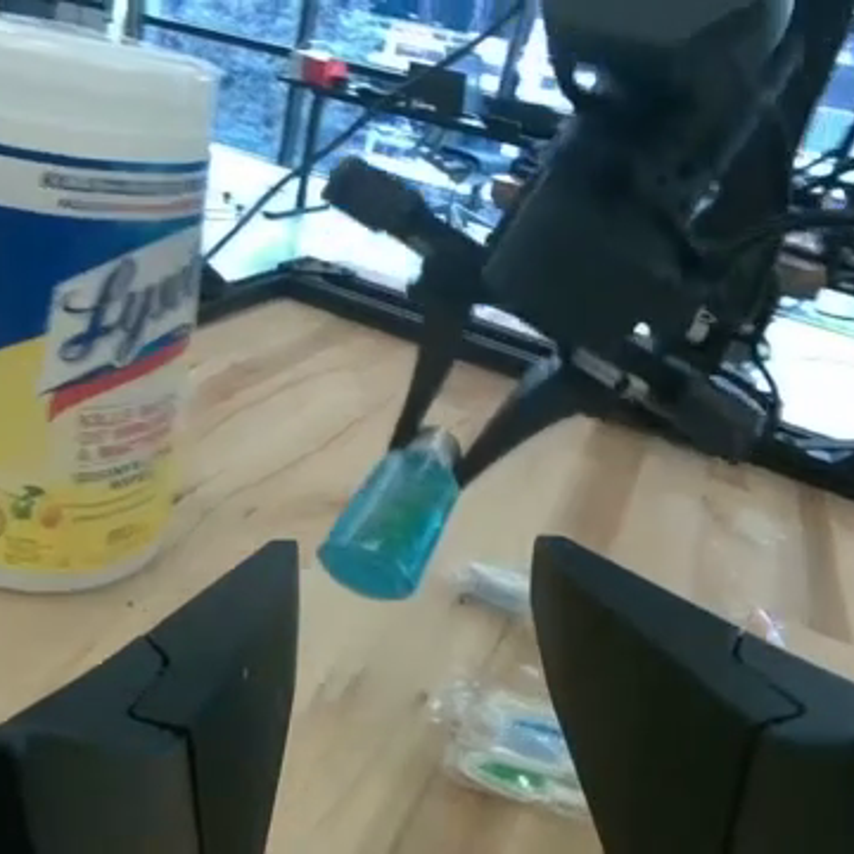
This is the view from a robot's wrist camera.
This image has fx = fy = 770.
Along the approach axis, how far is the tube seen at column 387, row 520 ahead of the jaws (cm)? around 14.5 cm
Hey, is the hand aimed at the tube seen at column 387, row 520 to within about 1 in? no
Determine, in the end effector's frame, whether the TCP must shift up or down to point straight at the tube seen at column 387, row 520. down
